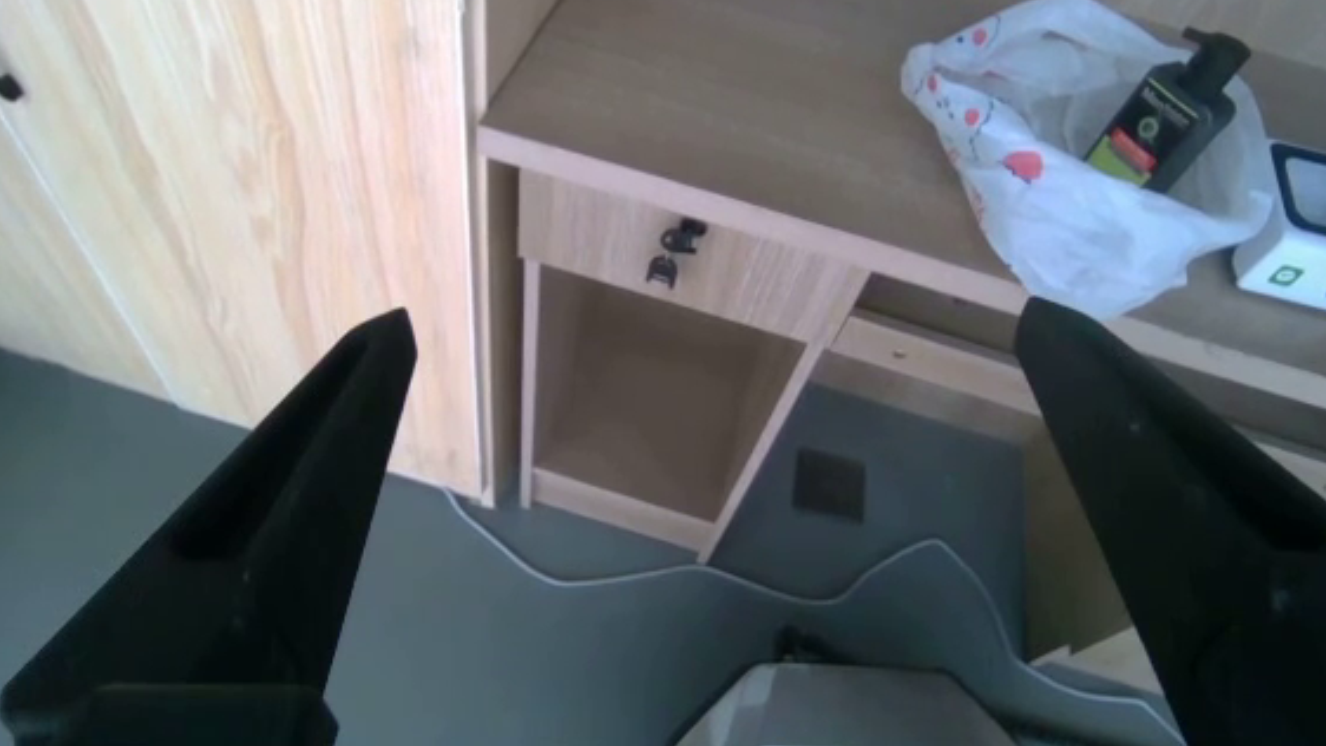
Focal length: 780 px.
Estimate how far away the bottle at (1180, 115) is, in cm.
58.1
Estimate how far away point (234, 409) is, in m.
1.01
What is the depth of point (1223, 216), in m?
0.57
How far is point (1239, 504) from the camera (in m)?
0.09
